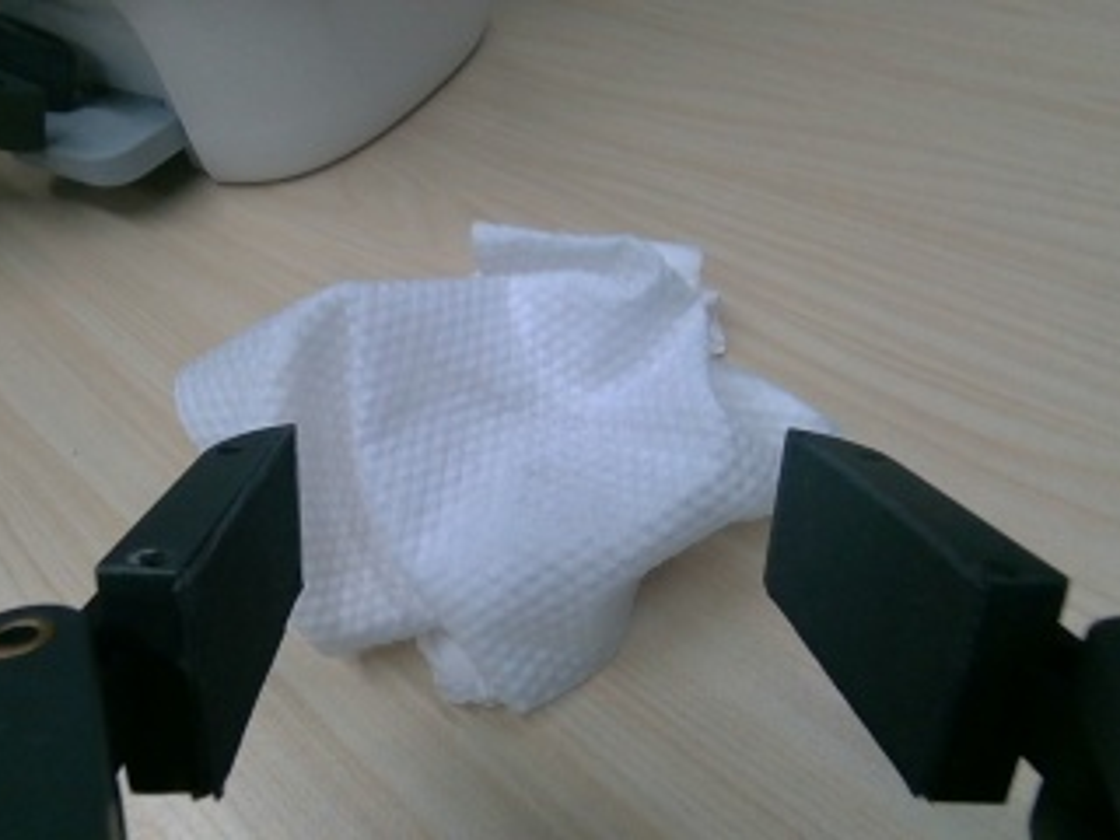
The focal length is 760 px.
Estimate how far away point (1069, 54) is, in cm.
28.7
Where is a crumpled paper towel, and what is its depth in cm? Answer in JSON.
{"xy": [509, 474], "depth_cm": 15.8}
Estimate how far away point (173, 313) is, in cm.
24.6
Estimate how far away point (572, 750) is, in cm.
14.8
